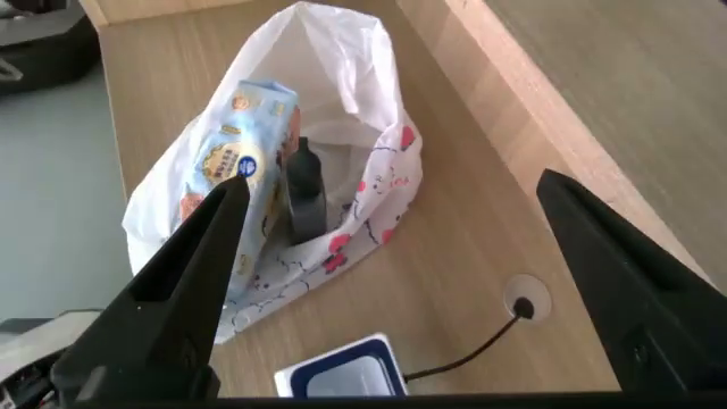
Prompt: Give me the depth of pixel (325,110). Report lengths in centimeters.
Response: 45.7

Prompt: how far away is pixel (293,191) from the camera in this shot
Report lengths in centimeters.
Response: 35.1

Prompt: For the log: distance between pixel (377,277) and pixel (325,110)? Report lengths in centimeters.
Response: 21.1

Prompt: I need to know which of pixel (594,106) and pixel (543,387) is farther from the camera.
Response: pixel (543,387)

Prompt: Compute the depth of pixel (377,277) in camera coordinates. Report lengths in centimeters.
Response: 43.2

Prompt: Does pixel (615,164) appear closer to the camera than pixel (512,250) in this picture?
Response: yep

Prompt: How far from pixel (543,387) is pixel (512,250)? Report lengths in centimeters.
Response: 15.8

